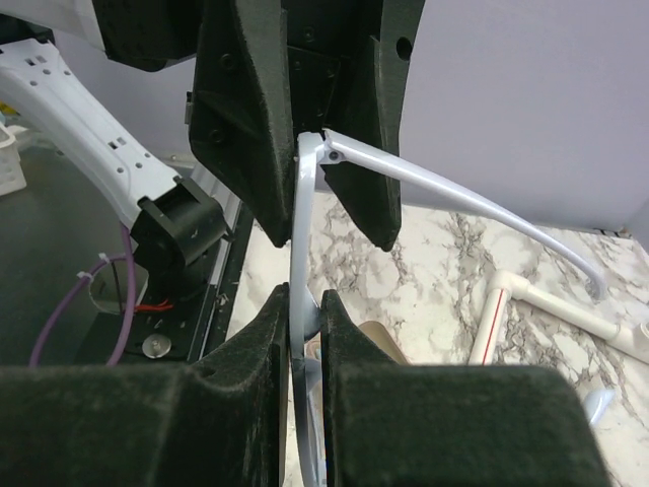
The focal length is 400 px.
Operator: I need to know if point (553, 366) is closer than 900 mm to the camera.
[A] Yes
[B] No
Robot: [A]
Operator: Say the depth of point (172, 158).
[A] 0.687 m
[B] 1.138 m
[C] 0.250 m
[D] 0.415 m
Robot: [A]
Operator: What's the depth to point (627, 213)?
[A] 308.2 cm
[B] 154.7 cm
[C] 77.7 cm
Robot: [C]
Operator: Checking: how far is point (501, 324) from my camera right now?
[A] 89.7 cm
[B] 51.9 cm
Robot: [B]
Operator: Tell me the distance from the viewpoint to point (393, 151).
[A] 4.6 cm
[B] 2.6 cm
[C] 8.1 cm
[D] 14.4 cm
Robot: [D]
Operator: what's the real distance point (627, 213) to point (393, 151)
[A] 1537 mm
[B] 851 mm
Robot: [B]
